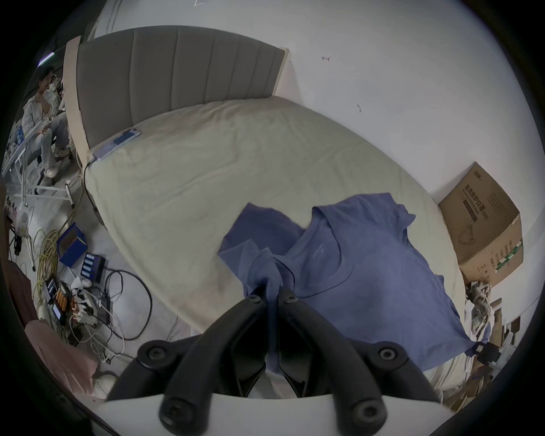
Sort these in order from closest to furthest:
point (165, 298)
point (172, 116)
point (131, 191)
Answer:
1. point (165, 298)
2. point (131, 191)
3. point (172, 116)

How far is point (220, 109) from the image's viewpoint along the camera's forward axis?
51.5 cm

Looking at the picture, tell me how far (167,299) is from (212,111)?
2.001 ft

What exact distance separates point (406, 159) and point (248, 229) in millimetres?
1183

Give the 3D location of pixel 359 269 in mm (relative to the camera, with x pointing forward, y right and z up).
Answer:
(239, 147, -87)

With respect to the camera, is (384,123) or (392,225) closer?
(392,225)

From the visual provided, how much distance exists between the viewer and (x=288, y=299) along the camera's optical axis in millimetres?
87

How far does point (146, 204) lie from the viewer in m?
0.206

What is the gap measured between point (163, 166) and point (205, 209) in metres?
0.147

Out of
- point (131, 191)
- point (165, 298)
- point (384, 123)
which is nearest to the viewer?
point (165, 298)

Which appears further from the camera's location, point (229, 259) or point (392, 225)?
point (392, 225)

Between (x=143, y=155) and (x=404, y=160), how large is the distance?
133.4 cm

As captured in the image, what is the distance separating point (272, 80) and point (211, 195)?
3.364 feet

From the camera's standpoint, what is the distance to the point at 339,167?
45.0 centimetres

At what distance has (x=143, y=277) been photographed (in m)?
0.150

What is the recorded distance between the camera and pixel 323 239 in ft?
0.842

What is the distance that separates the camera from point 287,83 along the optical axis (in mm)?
879

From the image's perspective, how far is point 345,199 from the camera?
355 millimetres

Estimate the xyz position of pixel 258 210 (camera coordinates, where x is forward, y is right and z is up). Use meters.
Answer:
(0.261, -0.023, 0.013)

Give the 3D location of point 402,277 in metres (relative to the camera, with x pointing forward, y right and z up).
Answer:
(0.251, 0.270, -0.123)

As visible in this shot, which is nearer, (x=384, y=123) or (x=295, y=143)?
(x=295, y=143)

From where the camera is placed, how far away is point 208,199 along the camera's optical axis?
248 mm

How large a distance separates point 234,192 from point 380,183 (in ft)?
1.681
